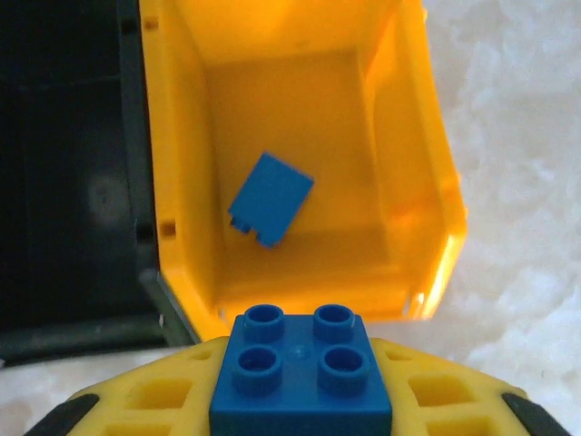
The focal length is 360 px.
1. When you look at this photo, can you tell me which of the two, the yellow bin at (427, 173) or the small blue brick at (300, 372), is positioned farther away from the camera that took it?
The yellow bin.
2. How long would a straight line from the spot at (28, 49) to the small blue brick at (300, 372) be in mm?
223 mm.
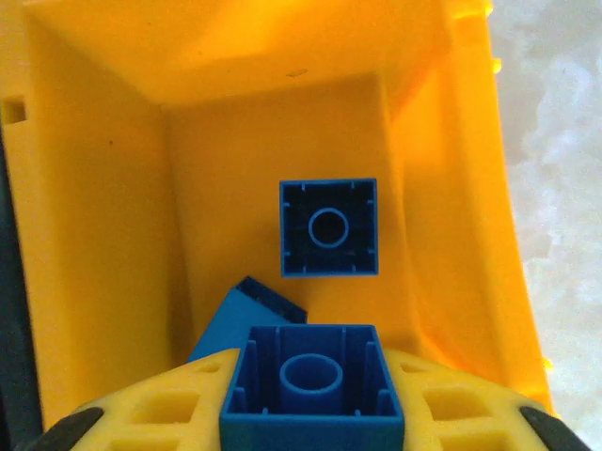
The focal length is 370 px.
3. When you look at this photo, can you tell me which of the two, the held blue brick at (312, 381) or the yellow bin at (104, 188), is positioned farther away from the camera that took it?
The yellow bin.
4. How long would a straight line from the spot at (61, 242) to the held blue brick at (312, 381) be in mm?
71 mm.
